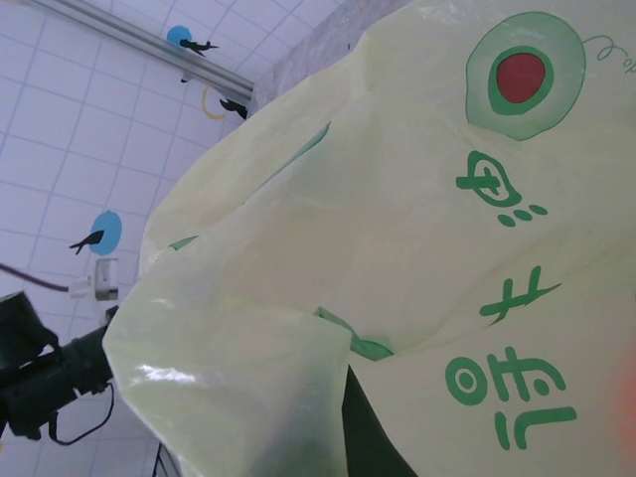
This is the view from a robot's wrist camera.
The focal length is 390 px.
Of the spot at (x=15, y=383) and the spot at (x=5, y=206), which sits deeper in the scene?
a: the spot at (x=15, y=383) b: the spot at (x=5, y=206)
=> b
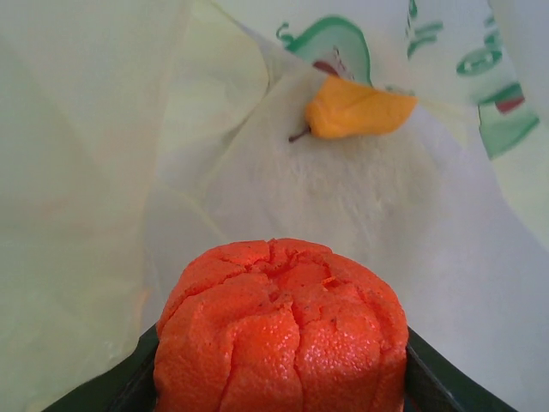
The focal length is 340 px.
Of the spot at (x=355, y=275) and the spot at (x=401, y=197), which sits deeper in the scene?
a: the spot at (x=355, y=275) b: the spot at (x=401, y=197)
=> b
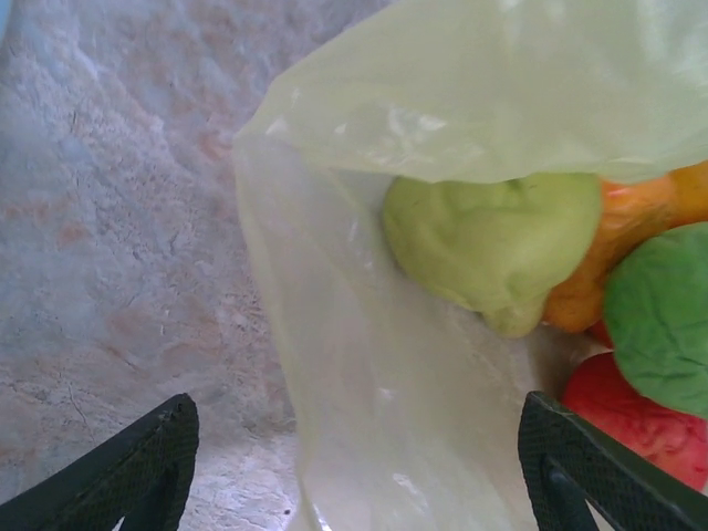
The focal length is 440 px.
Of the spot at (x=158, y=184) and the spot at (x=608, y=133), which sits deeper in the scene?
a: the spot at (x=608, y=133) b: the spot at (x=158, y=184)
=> b
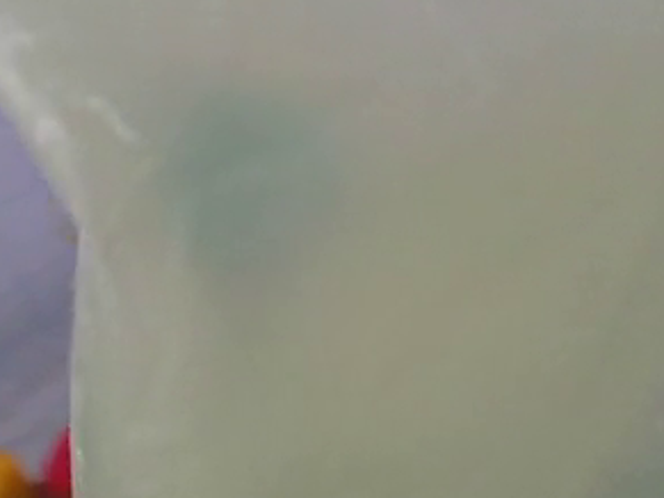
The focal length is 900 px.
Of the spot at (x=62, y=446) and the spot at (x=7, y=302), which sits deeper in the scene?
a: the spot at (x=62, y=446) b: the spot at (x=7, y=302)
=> b
